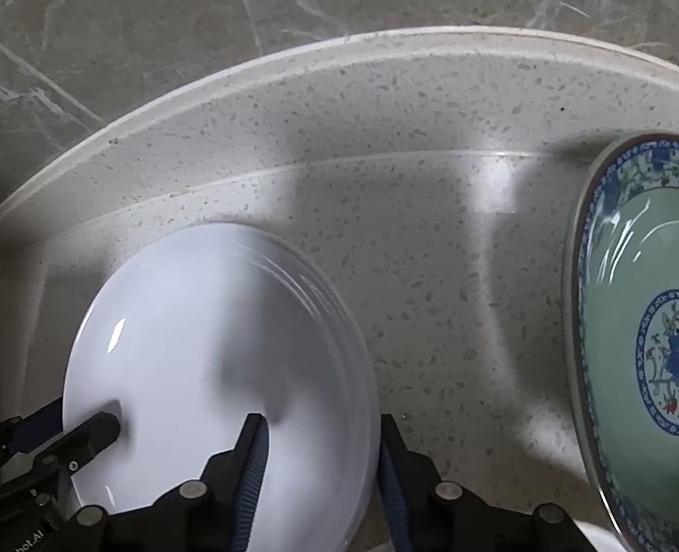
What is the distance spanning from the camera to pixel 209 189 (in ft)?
0.63

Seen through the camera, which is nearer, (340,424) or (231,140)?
(340,424)

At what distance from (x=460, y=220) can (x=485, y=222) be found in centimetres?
1.1

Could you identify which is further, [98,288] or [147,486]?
[98,288]

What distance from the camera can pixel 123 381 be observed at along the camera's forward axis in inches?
6.06

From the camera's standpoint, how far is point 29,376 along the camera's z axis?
198 millimetres

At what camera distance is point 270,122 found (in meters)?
0.15

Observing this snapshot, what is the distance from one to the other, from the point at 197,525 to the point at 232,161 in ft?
0.54

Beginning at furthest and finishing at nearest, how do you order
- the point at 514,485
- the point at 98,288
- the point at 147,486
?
the point at 98,288 > the point at 147,486 > the point at 514,485

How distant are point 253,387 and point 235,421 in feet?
0.06

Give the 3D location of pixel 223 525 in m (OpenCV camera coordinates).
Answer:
(-0.025, 0.053, 0.060)

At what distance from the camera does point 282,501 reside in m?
0.12

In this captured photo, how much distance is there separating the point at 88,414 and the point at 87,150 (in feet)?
0.49

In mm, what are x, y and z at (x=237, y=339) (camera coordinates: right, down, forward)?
(-43, 26, 143)

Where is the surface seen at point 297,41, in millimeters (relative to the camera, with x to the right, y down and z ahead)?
(-14, -95, 118)

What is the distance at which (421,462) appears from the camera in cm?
8.2

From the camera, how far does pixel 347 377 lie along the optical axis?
11.2 centimetres

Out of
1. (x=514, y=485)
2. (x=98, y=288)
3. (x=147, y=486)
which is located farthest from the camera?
(x=98, y=288)

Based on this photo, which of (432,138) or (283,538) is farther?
(432,138)

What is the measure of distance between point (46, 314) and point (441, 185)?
0.958ft

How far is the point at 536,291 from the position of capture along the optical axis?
0.12 metres

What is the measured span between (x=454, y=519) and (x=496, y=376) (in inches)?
2.74

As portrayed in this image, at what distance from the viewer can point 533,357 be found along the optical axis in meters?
0.12
